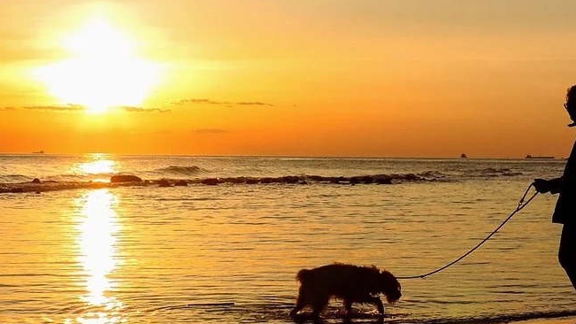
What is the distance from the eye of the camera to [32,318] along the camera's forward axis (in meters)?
9.31

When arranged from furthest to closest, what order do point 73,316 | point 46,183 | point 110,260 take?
point 46,183
point 110,260
point 73,316

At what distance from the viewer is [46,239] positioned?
58.5 feet

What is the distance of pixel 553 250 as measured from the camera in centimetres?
1620

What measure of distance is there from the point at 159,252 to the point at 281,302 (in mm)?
5460

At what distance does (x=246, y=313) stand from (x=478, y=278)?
416 cm

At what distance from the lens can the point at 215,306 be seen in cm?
1017

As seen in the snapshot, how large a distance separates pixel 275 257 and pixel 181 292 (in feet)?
13.3

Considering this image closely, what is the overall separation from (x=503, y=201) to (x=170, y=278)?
24.1m

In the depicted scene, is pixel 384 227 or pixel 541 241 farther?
pixel 384 227

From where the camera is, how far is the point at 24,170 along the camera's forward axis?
75.6 meters

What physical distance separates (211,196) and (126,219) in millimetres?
13489

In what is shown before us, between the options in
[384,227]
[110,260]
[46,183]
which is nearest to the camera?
[110,260]

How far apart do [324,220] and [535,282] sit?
1134cm

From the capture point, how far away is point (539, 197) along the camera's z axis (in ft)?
125

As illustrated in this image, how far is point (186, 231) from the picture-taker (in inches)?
782

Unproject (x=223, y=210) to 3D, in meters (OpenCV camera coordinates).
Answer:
(-2.04, 1.52, 27.83)

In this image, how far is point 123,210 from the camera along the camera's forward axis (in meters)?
28.5

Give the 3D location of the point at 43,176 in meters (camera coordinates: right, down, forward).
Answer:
(-17.53, 1.06, 63.05)

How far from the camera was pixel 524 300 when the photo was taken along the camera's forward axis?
10854 millimetres

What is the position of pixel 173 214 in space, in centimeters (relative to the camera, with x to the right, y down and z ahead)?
(-336, 155, 2592)

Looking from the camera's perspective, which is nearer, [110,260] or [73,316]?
[73,316]

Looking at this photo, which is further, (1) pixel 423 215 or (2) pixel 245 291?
(1) pixel 423 215
